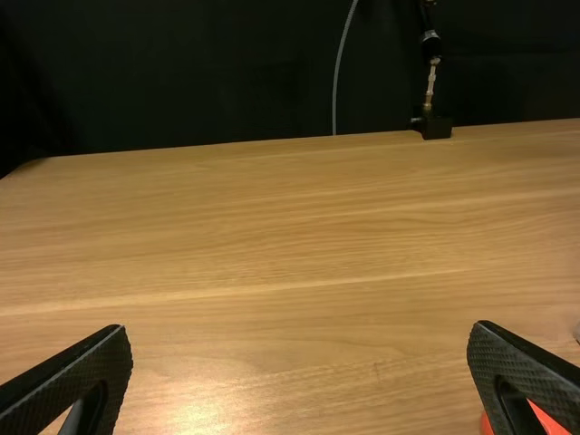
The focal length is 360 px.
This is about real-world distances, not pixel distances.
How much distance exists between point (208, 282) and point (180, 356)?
0.077 meters

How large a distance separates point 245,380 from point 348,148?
0.400 m

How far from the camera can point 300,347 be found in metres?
0.258

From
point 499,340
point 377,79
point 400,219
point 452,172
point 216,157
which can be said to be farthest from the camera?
point 377,79

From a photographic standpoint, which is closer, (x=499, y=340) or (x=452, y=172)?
(x=499, y=340)

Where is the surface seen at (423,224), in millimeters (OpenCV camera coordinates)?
(139, 9, 378)

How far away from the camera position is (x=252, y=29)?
0.594 metres

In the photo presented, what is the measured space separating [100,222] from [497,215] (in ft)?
1.475

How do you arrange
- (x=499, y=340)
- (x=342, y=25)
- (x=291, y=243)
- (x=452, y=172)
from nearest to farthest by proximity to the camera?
(x=499, y=340) → (x=291, y=243) → (x=452, y=172) → (x=342, y=25)

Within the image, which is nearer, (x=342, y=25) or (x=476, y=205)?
(x=476, y=205)

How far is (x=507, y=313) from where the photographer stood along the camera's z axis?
275 mm

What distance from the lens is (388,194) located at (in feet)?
1.424

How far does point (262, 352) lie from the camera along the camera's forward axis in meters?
0.255

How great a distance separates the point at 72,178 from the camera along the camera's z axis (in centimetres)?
51.2

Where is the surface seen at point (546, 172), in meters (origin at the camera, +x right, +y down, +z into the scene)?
(0.334, -0.057, 0.464)

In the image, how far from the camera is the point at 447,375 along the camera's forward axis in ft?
0.768

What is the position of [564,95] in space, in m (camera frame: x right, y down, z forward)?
(0.539, -0.239, 0.697)

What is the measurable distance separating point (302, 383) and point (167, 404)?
88 millimetres

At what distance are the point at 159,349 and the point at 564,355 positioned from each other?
28.6 cm

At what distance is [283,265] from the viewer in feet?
1.097

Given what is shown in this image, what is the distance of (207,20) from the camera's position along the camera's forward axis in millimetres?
581

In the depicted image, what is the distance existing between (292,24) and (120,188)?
388mm

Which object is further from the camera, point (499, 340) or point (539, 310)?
point (539, 310)
